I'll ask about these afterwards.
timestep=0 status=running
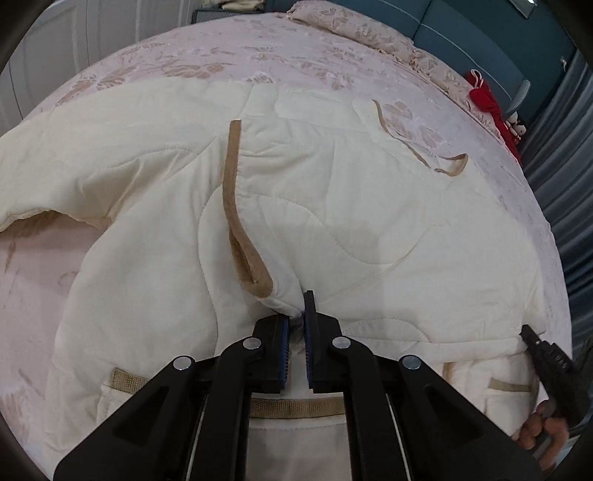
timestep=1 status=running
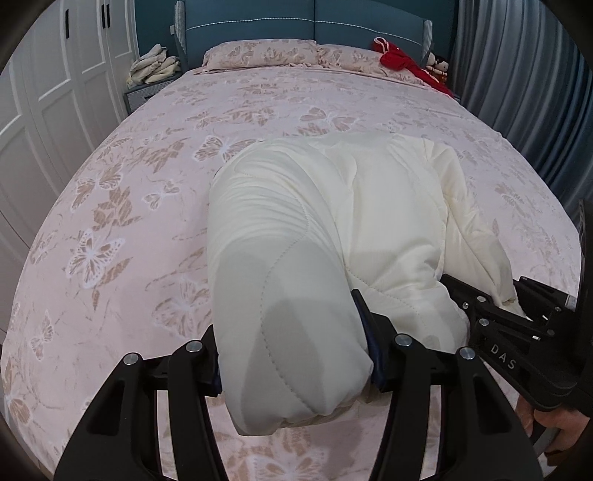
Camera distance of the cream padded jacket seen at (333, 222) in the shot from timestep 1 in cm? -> 13.6 cm
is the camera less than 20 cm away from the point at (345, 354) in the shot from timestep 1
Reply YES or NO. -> YES
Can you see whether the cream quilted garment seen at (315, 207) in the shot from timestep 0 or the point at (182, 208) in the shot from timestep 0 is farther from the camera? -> The cream quilted garment seen at (315, 207) in the shot from timestep 0
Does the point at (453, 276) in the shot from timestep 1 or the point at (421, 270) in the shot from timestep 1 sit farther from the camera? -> The point at (453, 276) in the shot from timestep 1
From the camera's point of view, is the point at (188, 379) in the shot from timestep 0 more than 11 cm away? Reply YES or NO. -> NO
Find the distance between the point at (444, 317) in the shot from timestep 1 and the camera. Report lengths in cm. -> 10.9 cm
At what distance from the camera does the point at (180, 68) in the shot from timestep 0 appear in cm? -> 24.5 cm
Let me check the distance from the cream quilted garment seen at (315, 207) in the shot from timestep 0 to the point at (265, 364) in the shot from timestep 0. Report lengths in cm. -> 10.1 cm
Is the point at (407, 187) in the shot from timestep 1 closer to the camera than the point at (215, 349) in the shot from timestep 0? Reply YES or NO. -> NO
